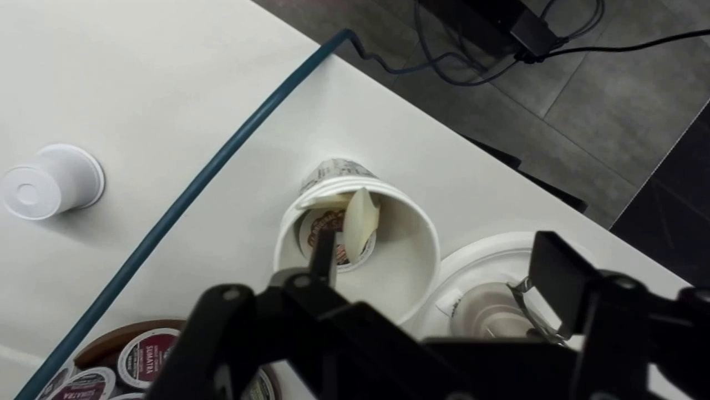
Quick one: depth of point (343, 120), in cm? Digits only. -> 32.1
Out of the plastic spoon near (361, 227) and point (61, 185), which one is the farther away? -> point (61, 185)
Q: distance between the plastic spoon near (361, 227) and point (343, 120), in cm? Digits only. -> 15.0
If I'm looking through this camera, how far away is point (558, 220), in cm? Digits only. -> 37.2
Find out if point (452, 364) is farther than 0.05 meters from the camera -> Yes
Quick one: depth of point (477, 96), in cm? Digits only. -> 117.0
